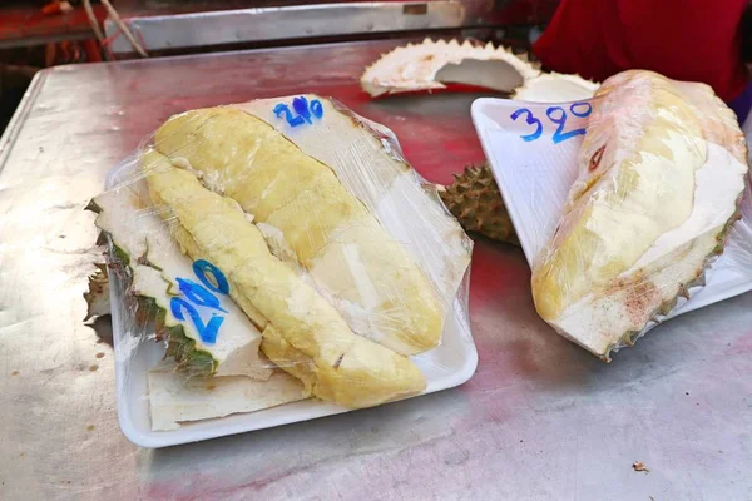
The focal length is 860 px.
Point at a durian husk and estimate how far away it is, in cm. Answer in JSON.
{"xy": [643, 213], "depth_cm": 56.1}
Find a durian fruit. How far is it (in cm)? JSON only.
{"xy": [332, 211], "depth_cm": 54.6}
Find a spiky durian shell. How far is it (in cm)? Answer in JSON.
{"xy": [555, 88], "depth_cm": 82.0}
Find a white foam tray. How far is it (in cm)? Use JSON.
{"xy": [152, 352], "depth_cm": 53.0}
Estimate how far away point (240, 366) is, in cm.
50.2
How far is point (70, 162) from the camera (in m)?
0.77
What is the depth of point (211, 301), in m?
0.51
